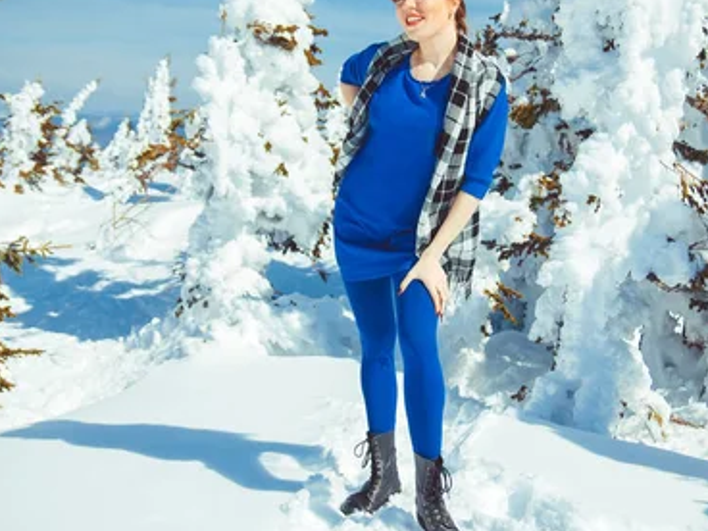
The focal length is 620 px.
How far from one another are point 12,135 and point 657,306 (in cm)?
4683

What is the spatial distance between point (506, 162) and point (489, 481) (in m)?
9.04

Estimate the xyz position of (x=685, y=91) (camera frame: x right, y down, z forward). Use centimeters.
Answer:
(354, -185, 619)

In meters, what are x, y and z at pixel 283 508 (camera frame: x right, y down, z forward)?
(-0.33, 1.18, 3.16)

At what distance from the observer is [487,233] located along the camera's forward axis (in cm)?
872

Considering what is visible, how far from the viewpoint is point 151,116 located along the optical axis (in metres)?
65.4

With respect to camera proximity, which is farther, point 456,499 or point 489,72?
point 456,499

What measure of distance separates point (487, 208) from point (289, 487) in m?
6.10

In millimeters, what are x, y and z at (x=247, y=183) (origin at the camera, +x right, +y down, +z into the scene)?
(-1985, -1562, 11962)

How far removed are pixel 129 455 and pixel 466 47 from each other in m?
2.95

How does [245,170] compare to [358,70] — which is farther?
[245,170]

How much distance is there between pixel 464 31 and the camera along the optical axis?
2709 mm

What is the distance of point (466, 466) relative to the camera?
347 cm

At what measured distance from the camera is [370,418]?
3123 mm

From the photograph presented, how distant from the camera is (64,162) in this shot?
2219 inches

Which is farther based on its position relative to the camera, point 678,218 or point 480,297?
point 480,297

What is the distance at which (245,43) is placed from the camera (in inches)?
477

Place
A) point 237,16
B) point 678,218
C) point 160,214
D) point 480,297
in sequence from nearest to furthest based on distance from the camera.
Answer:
point 678,218, point 480,297, point 237,16, point 160,214

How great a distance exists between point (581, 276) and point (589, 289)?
20 centimetres

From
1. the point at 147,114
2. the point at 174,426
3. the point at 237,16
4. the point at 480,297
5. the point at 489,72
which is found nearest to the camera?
the point at 489,72

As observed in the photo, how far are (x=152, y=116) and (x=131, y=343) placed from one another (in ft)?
174

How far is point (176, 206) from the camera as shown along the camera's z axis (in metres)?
27.8

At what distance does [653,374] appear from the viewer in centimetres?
971
